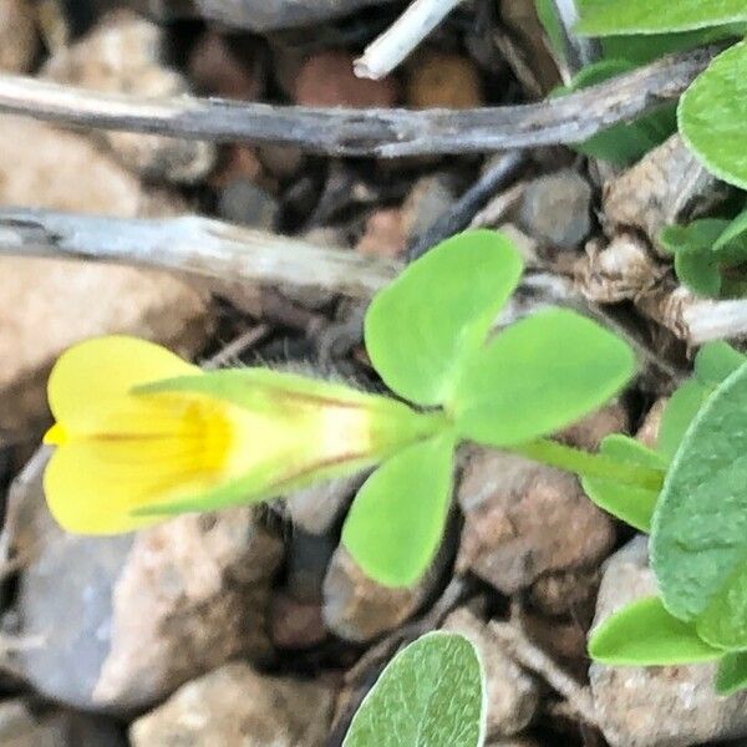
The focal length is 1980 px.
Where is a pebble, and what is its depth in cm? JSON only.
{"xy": [141, 604], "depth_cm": 12.2}
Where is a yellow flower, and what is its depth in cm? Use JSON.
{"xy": [198, 433], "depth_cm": 8.7}
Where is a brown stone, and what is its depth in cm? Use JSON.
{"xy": [239, 712], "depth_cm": 11.9}
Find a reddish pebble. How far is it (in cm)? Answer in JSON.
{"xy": [340, 84], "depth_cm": 13.0}
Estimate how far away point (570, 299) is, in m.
0.116
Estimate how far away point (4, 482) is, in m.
0.131
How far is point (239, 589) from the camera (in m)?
0.123
